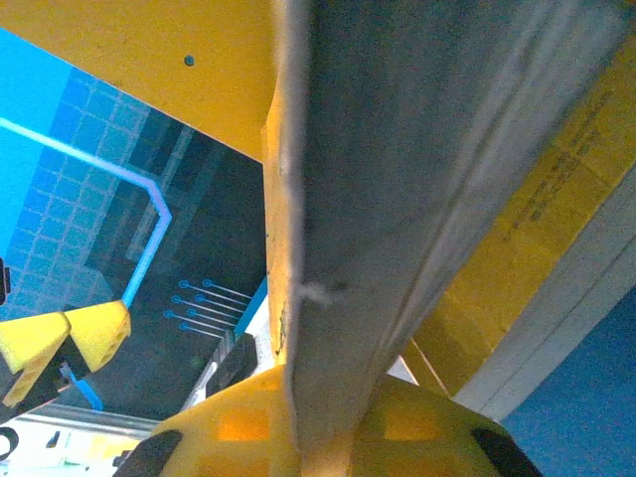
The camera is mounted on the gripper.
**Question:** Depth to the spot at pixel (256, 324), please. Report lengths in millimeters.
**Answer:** 688 mm

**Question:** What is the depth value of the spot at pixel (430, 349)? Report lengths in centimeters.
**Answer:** 12.8 cm

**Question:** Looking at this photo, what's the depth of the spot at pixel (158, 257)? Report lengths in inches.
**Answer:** 27.4 in

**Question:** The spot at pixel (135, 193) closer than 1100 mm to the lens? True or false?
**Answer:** True

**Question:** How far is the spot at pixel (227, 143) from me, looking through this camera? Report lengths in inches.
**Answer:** 10.5 in

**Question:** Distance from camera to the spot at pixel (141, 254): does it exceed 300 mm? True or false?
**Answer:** True

